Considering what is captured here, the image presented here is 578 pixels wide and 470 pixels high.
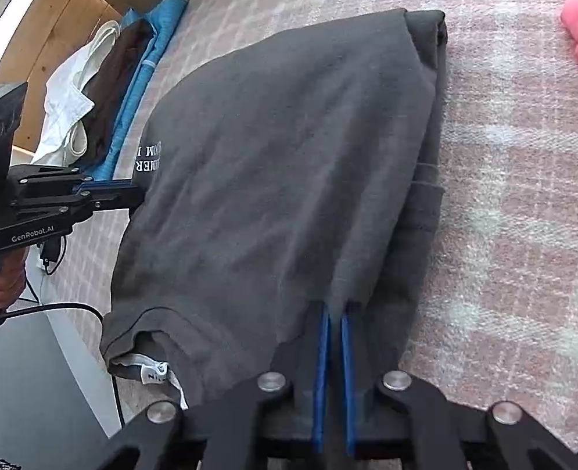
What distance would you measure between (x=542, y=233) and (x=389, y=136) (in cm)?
7.4

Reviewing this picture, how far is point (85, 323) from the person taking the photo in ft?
1.352

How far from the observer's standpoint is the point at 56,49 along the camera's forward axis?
0.569 m

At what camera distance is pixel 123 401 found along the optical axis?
0.307 m

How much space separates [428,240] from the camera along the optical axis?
0.137 meters

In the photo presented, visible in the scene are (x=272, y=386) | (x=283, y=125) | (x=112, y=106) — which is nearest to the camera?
(x=272, y=386)

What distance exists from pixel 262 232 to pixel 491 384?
12.2 cm

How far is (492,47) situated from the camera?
142 mm

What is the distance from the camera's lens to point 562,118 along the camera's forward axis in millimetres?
115

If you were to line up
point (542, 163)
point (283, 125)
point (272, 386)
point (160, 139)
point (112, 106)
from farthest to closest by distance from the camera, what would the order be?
point (112, 106)
point (160, 139)
point (283, 125)
point (542, 163)
point (272, 386)

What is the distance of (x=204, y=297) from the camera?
0.640 ft

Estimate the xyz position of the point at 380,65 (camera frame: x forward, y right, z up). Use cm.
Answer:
(13.6, 3.7, 7.2)

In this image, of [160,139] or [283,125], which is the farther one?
[160,139]

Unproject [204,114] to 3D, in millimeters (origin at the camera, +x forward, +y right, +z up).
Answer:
(220, -57, 77)

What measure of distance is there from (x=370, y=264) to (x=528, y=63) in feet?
0.406

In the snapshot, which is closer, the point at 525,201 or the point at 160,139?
the point at 525,201

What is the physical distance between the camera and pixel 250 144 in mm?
183

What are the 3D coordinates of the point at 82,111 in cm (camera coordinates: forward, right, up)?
(39.5, -27.7, 15.5)

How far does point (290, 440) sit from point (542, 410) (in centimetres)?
10.3

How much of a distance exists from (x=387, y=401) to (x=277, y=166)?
12.0cm

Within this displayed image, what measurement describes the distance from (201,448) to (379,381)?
46 millimetres

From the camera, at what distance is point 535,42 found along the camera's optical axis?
4.98 inches

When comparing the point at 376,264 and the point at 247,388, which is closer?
the point at 247,388
